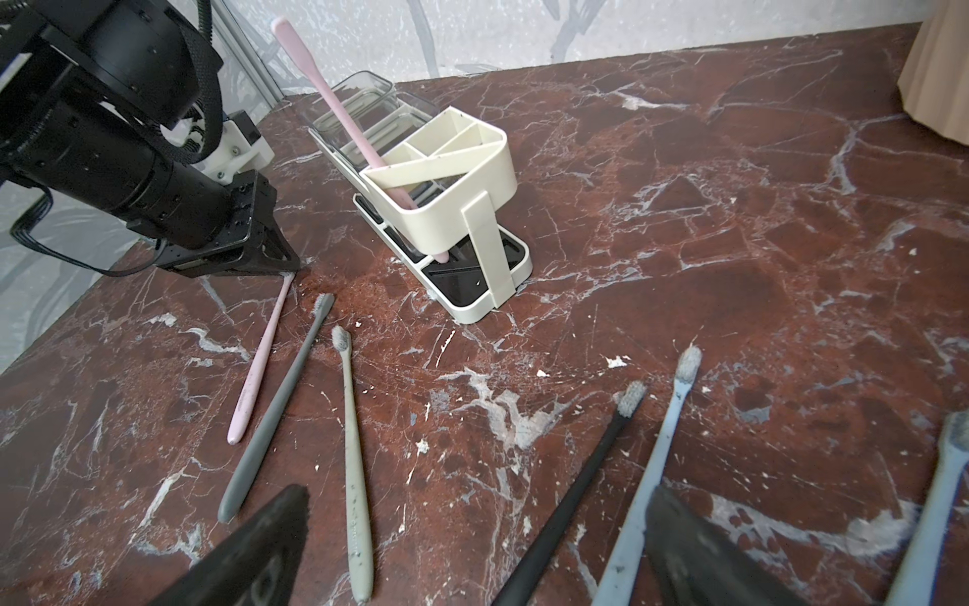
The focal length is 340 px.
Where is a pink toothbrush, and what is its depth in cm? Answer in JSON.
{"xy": [254, 380], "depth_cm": 30.3}
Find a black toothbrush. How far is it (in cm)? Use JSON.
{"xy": [526, 575], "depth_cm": 17.9}
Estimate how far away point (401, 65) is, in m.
0.577
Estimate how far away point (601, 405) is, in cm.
21.9
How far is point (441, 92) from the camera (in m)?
0.518
